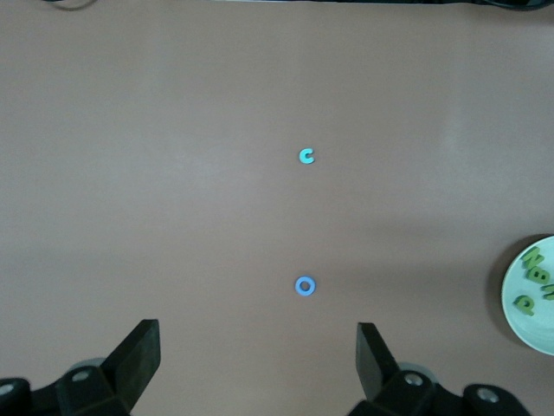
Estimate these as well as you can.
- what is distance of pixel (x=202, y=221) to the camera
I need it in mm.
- about 585 mm
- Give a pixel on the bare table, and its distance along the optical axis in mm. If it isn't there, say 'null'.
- (x=129, y=174), 588 mm
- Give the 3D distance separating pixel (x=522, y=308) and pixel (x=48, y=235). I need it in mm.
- about 831 mm
